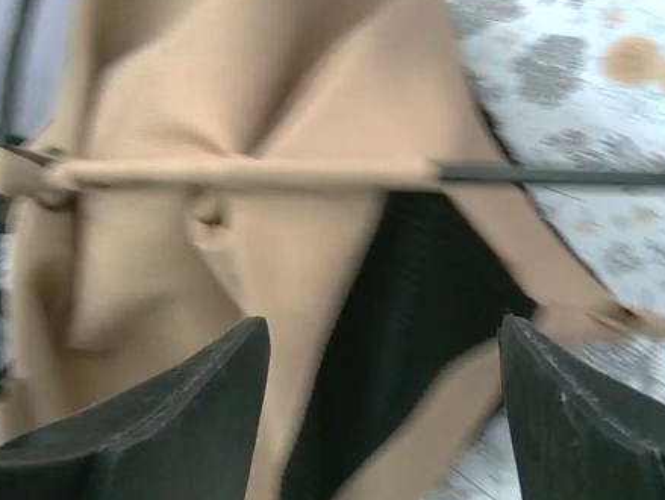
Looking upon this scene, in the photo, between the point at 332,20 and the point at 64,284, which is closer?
the point at 64,284

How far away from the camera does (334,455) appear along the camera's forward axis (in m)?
0.269

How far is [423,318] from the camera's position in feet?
0.753

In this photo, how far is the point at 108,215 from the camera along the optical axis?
21.9 centimetres

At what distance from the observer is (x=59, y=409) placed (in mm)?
225

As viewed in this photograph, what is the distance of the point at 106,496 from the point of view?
0.223ft

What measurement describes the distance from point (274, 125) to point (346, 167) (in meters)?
0.051

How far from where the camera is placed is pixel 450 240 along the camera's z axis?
212mm

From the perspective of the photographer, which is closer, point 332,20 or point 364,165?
point 364,165

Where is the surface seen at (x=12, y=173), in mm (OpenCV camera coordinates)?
(-105, -25, 207)

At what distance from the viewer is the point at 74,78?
8.96 inches

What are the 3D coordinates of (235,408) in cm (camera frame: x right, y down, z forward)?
(-1.9, 3.1, 12.0)

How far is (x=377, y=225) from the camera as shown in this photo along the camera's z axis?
0.672ft

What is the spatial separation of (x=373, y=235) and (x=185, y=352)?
100 millimetres

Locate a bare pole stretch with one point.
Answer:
(662, 175)

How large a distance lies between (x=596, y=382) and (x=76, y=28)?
0.218 meters

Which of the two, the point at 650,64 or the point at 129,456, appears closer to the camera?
the point at 129,456

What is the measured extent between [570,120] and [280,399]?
1.068 ft
